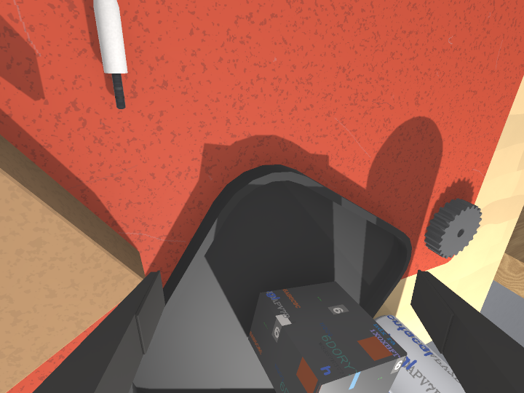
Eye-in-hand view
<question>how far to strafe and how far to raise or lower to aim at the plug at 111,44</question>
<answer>Just 6.6 cm to the left and 8.7 cm up.</answer>
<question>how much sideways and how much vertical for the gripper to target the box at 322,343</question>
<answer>The offset is 2.5 cm to the right and 6.9 cm down.</answer>
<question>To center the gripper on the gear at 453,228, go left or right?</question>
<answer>Right, that's it.</answer>
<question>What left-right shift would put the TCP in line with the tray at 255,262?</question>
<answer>1.4 cm to the left, roughly.</answer>
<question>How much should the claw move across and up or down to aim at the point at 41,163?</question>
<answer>Move the gripper 10.1 cm to the left and 4.3 cm up.</answer>
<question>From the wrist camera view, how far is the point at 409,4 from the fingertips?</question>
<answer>16.8 cm.</answer>
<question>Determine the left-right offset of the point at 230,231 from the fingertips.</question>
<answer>For the point at 230,231: 2.9 cm to the left.</answer>
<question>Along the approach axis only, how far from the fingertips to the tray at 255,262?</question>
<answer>Still 7.1 cm.</answer>
